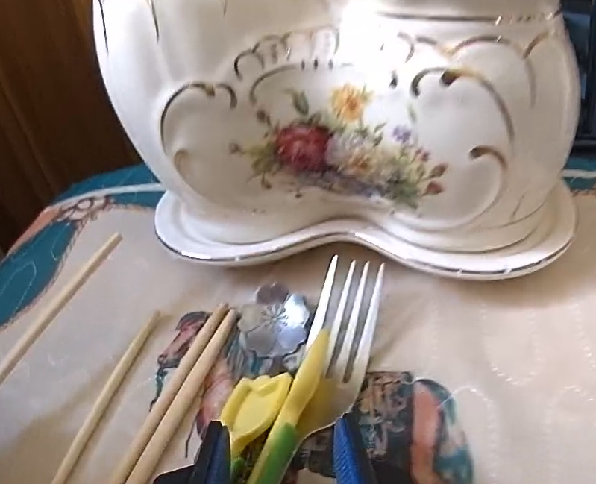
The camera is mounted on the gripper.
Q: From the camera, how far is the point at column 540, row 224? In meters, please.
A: 0.152 m
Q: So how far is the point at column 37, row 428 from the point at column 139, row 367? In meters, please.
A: 0.051 m
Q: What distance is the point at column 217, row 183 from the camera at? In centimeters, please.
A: 16.0 cm
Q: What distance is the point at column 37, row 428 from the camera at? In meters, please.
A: 0.150 m
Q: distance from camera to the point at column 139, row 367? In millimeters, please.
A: 167 mm
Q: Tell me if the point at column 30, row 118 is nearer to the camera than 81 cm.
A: yes
